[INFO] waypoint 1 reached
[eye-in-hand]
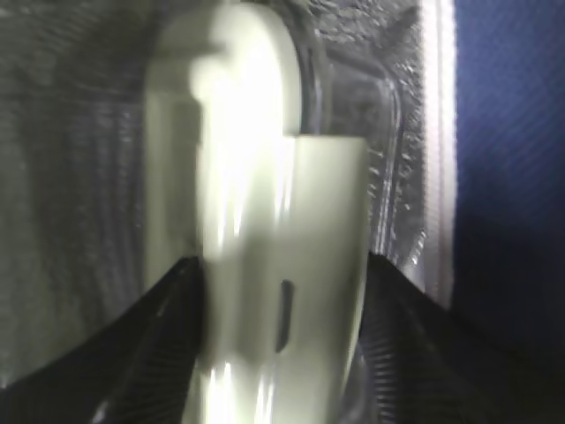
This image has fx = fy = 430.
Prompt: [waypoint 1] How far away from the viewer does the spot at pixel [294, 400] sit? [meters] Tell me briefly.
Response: 0.103 meters.

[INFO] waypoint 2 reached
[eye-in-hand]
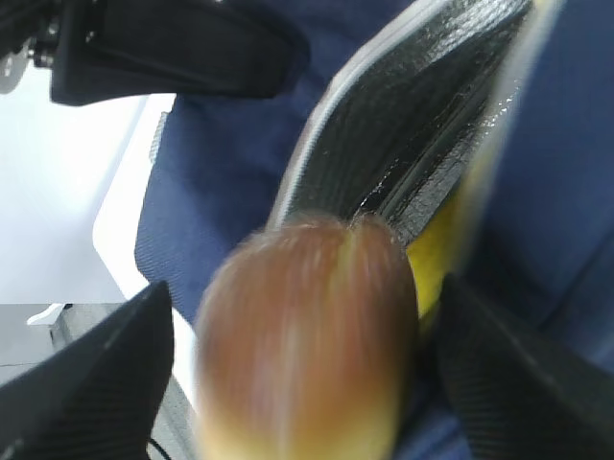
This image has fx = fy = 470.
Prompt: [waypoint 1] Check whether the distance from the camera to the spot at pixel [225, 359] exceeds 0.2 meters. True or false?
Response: false

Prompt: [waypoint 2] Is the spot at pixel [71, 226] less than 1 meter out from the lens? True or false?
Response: true

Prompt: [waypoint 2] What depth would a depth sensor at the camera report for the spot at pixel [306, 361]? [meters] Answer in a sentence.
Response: The spot at pixel [306, 361] sits about 0.099 meters away.

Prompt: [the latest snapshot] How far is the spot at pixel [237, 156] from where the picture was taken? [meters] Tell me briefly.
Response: Maybe 0.194 meters.

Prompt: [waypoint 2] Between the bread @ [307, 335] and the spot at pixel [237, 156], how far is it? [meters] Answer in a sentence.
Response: My estimate is 0.110 meters.

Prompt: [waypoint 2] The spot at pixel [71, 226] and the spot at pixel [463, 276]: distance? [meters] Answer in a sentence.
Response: I'd say 0.651 meters.

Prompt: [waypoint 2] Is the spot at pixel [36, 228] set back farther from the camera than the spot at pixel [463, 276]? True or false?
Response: true

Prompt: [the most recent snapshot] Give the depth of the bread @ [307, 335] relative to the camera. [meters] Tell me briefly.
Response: 0.101 meters, roughly.

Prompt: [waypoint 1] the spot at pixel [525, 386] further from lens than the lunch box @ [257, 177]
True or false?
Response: false

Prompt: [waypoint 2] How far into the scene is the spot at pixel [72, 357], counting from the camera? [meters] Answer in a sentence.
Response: Its depth is about 0.082 meters.

